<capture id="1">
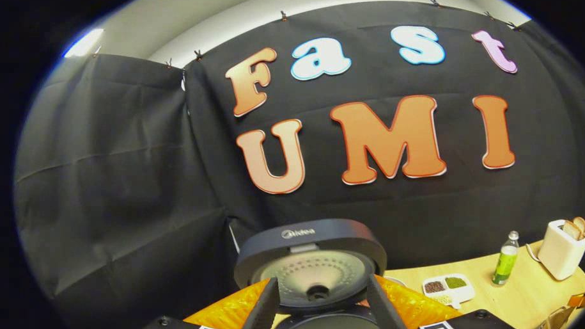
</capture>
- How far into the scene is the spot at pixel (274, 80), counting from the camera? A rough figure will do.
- Approximately 81 cm.
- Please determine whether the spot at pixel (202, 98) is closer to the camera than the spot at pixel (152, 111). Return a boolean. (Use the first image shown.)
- false
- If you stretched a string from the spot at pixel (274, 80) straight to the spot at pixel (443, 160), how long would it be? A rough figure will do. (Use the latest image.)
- My estimate is 73 cm.
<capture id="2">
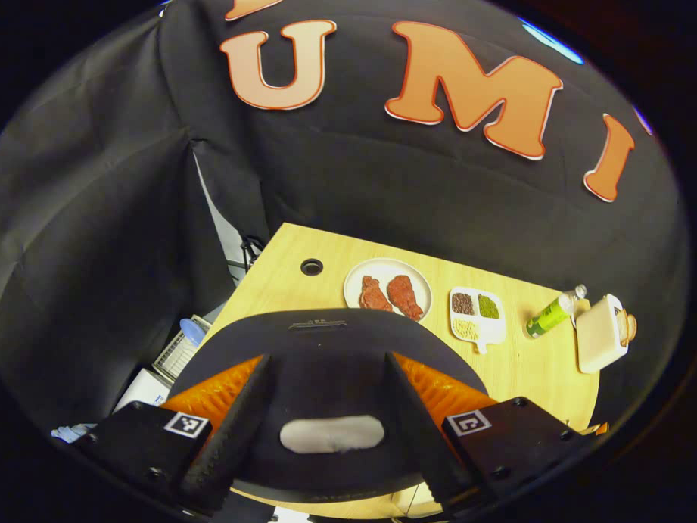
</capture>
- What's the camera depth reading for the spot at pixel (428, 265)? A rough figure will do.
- 62 cm from the camera.
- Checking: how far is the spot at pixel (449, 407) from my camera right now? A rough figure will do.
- Close to 8 cm.
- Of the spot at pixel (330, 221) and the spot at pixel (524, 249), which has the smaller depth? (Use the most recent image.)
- Should be the spot at pixel (524, 249).
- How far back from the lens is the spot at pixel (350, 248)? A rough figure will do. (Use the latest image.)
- That's 65 cm.
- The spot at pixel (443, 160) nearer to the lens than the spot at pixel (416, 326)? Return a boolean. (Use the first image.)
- false
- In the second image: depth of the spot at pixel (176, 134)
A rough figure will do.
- Maybe 53 cm.
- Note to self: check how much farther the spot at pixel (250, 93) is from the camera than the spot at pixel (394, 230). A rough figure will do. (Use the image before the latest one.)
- Just about 27 cm.
